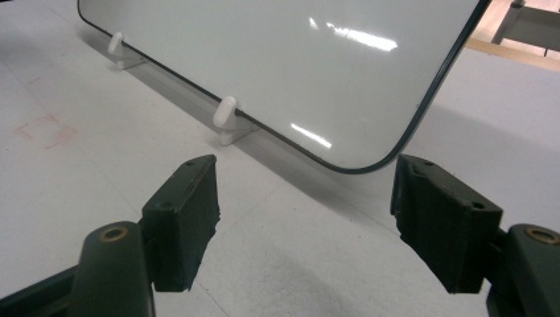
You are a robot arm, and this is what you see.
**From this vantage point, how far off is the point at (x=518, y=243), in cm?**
6.1 centimetres

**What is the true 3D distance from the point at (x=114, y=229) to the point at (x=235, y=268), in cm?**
9.2 centimetres

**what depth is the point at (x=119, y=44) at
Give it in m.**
0.279 metres

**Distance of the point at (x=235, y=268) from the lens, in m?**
0.148 metres

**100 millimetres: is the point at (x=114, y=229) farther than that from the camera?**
no

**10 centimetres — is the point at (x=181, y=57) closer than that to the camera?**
no

